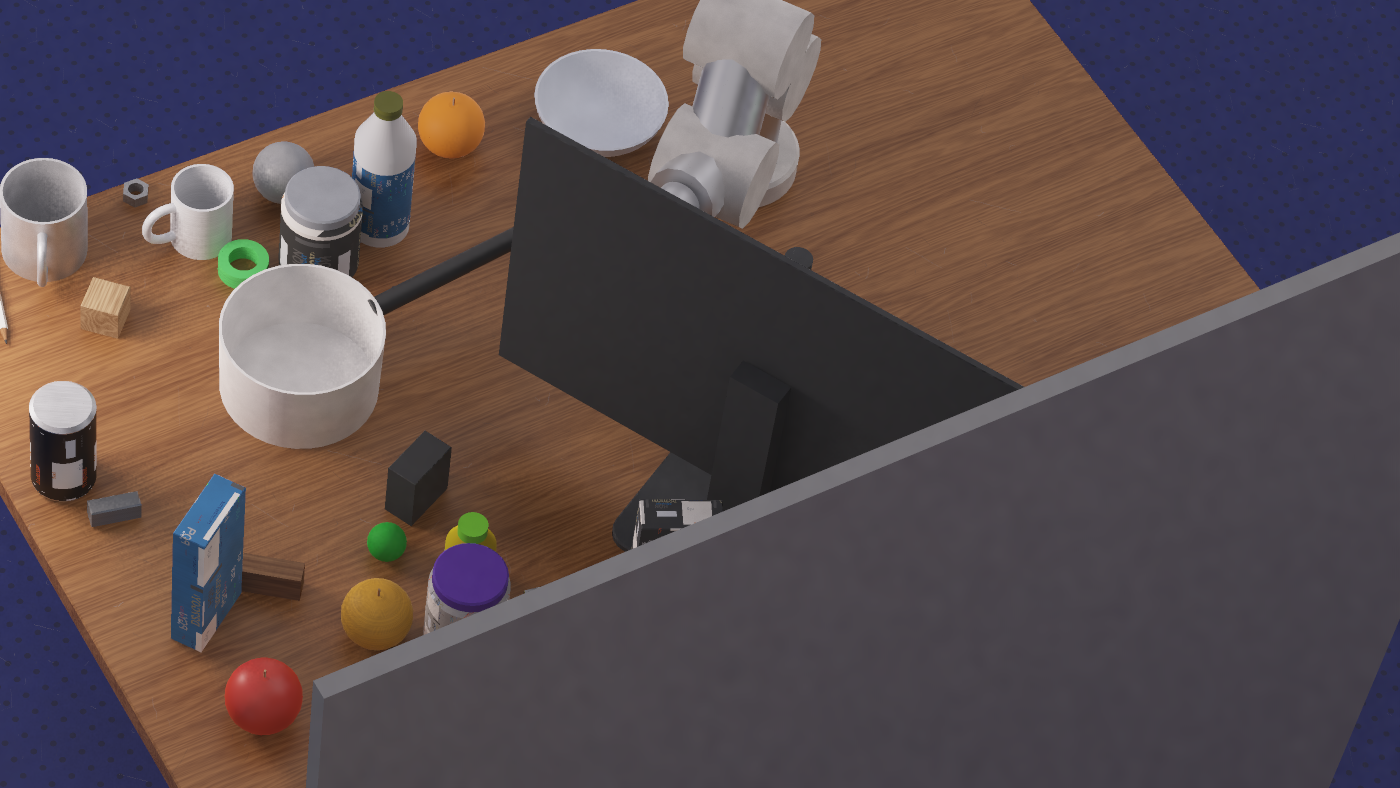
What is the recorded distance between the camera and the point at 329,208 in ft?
14.676

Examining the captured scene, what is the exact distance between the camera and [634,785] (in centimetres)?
402.5

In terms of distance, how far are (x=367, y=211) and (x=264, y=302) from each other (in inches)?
6.31

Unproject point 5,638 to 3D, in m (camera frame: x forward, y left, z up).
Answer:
(5.003, 0.805, -0.283)

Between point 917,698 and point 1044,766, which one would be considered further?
point 1044,766

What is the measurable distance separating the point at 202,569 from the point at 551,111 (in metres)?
0.810

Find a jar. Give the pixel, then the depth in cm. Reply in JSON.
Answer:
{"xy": [321, 220], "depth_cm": 446.2}

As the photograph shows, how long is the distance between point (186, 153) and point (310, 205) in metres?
1.037

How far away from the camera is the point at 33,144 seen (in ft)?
17.900

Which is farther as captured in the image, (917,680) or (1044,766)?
(1044,766)

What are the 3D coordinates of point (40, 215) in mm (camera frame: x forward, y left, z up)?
(4566, 697, 189)

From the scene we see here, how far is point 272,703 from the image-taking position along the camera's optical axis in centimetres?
416.1

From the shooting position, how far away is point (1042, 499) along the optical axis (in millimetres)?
4022

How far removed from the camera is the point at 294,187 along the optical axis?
4485mm

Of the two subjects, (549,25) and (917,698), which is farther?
(549,25)

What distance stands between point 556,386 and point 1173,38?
1651mm

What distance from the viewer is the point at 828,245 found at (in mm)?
4666

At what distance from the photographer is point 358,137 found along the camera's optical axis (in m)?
4.495
